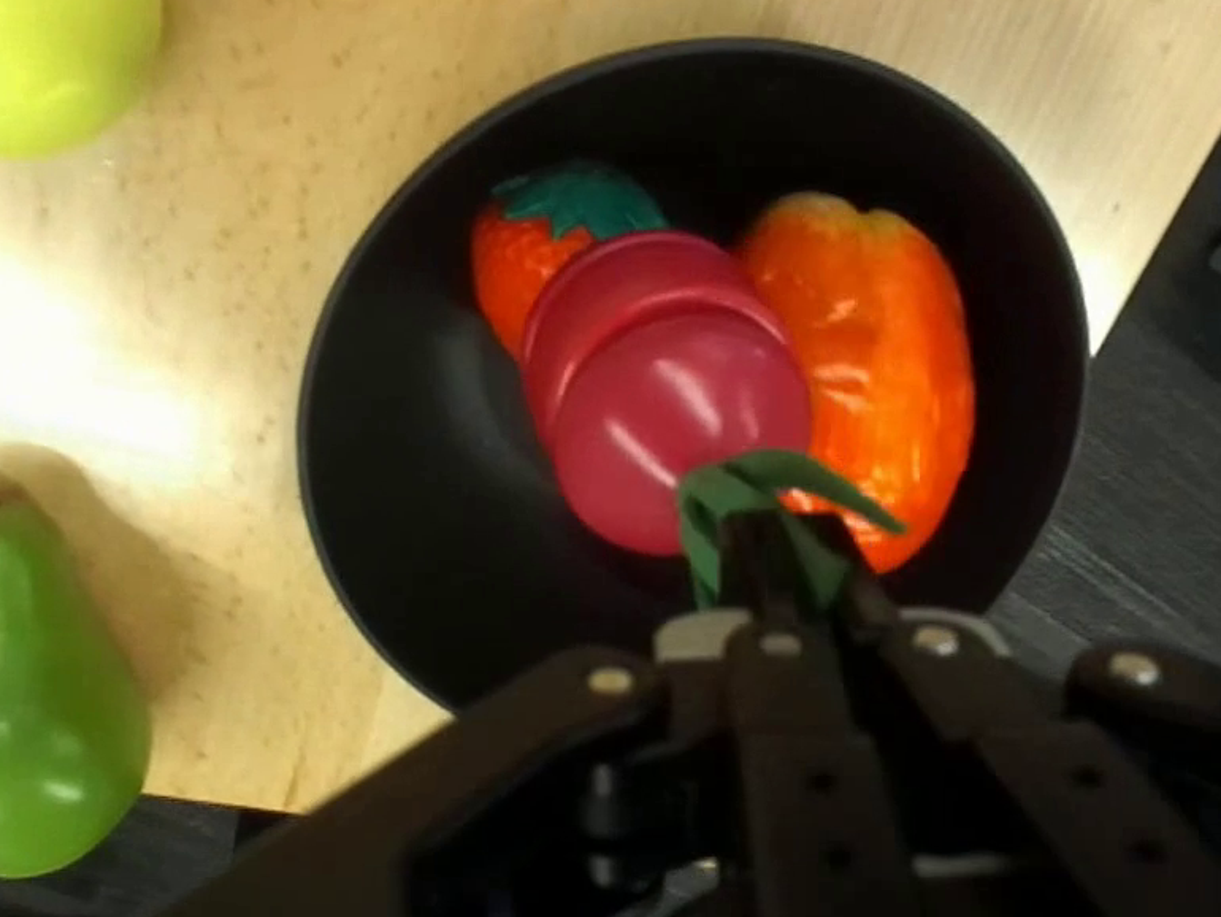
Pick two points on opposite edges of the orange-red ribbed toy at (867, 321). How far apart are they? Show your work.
Physical span ≈ 7.7 cm
Edges: (819, 192), (941, 521)
Span in pixels = √((941 - 819)² + (521 - 192)²) = 351 px
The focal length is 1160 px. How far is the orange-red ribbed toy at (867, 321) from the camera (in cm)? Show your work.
Depth = focal length · physical span / span in pixels = 1160 · 7.7 / 351 = 25.4 cm
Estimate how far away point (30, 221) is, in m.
0.266
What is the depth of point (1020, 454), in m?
0.271
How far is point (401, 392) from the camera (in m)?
0.278
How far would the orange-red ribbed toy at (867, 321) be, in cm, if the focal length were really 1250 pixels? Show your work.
Depth = focal length · physical span / span in pixels = 1250 · 7.7 / 351 = 27.4 cm
